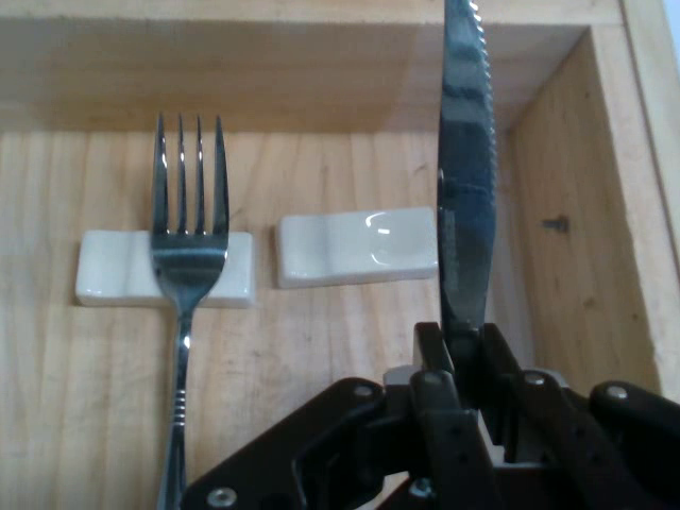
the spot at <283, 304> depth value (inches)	12.1
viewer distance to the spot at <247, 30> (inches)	10.4
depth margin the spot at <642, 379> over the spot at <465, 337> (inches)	2.2
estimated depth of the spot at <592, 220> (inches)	10.5
